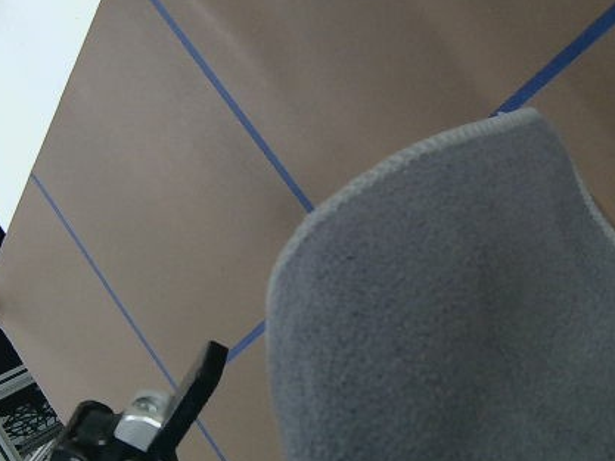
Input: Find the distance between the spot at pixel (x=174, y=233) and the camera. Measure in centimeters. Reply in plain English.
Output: The distance from the camera to the spot at pixel (x=174, y=233) is 82.8 centimetres.
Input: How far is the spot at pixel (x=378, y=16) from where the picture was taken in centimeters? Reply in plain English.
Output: From the viewpoint of this photo, the spot at pixel (x=378, y=16) is 55.9 centimetres away.
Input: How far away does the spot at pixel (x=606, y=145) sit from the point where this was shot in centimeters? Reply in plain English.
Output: The photo places the spot at pixel (x=606, y=145) at a depth of 47.9 centimetres.
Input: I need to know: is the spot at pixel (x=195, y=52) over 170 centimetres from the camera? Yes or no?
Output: No
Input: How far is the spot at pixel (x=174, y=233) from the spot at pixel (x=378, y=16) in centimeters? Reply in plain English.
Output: The spot at pixel (x=174, y=233) and the spot at pixel (x=378, y=16) sit about 38.9 centimetres from each other.
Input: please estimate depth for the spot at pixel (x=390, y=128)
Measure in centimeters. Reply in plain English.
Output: The distance from the camera to the spot at pixel (x=390, y=128) is 58.6 centimetres.
